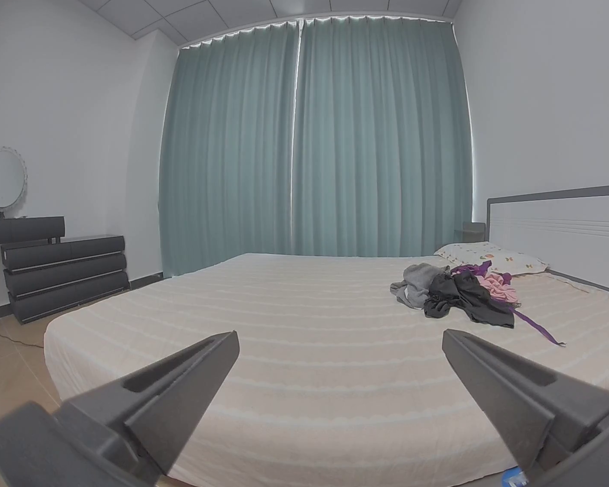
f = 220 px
[request] Of the two, point [160, 130] and point [371, 140], which is closest to the camera? Use a full sentence.
[reply] Comparing how far point [160, 130] and point [371, 140] are from the camera, the nearer is point [371, 140].
[request] Estimate how far from the lens point [244, 139] is. Answer in m. Tell me briefly.
[reply] The photo places point [244, 139] at a depth of 2.07 meters.
[request] Guess how far point [417, 254] is from the lens. Answer in m. Tell me briefly.
[reply] Point [417, 254] appears at a camera distance of 1.86 meters.
[request] How far does point [293, 109] lie from the point of view of this shot in m? Tell me briefly.
[reply] The photo places point [293, 109] at a depth of 1.93 meters.
[request] Give the 3D distance separating point [417, 254] and point [371, 140]. Answer in m. Tell me briefly.
[reply] Point [417, 254] and point [371, 140] are 1.13 meters apart.
[request] What's the depth to point [318, 81] in m? Tell me briefly.
[reply] The range from the camera to point [318, 81] is 1.84 meters.
